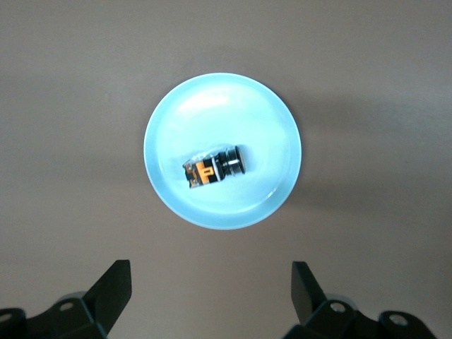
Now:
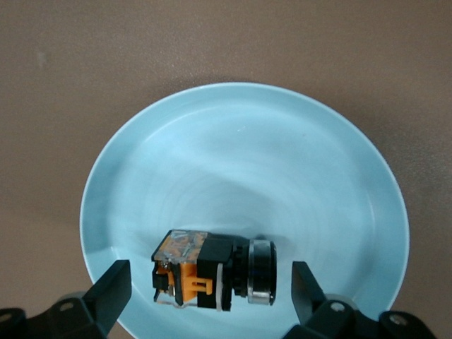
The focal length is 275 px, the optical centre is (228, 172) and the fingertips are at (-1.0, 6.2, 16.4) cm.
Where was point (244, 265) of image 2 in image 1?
[224, 157]
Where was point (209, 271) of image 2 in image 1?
[209, 163]
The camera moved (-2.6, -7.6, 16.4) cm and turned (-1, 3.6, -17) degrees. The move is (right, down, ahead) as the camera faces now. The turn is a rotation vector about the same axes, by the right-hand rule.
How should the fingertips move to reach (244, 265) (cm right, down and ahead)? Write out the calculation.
Same point in image 1: (224, 157)
Lens distortion: small
Without the rotation = (224, 157) rotated by (1, -3.6, 17) degrees = (212, 149)
Parallax in y = 149 - 265 = -116 px
Pixels from centre = 149 - 172 = -23 px
Depth = (focal length * move down - pixels from centre * move ahead) / parallax = (275 * (-7.6) - (-23) * 16.4) / (-116) = (-2090 - (-377.2)) / (-116) = -1712.8 / (-116) = 14.8 cm
Right of the camera = (x - centre x) * depth / focal length = (244 - 228) * 14.8 / 275 = 0.9 cm
Down from the camera = (y - centre y) * depth / focal length = (265 - 172) * 14.8 / 275 = 5.0 cm
From the fingertips = (right, down, depth) - fingertips = (0.9, 5.0, 14.8) - (-1.0, 6.2, 16.4) = (1.9, -1.2, -1.6) cm
Between the fingers? maybe
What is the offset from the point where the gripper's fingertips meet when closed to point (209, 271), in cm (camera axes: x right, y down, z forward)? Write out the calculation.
Same point in image 1: (209, 163)
Lens distortion: small
Without the rotation = (209, 163) rotated by (1, -3.6, 17) degrees = (196, 150)
Parallax in y = 150 - 271 = -121 px
Pixels from centre = 150 - 172 = -22 px
Depth = (focal length * move down - pixels from centre * move ahead) / parallax = (275 * (-7.6) - (-22) * 16.4) / (-121) = (-2090 - (-360.8)) / (-121) = -1729.2 / (-121) = 14.3 cm
Right of the camera = (x - centre x) * depth / focal length = (209 - 228) * 14.3 / 275 = -1.0 cm
Down from the camera = (y - centre y) * depth / focal length = (271 - 172) * 14.3 / 275 = 5.1 cm
From the fingertips = (right, down, depth) - fingertips = (-1.0, 5.1, 14.3) - (-1.0, 6.2, 16.4) = (0.0, -1.1, -2.1) cm
Between the fingers? maybe
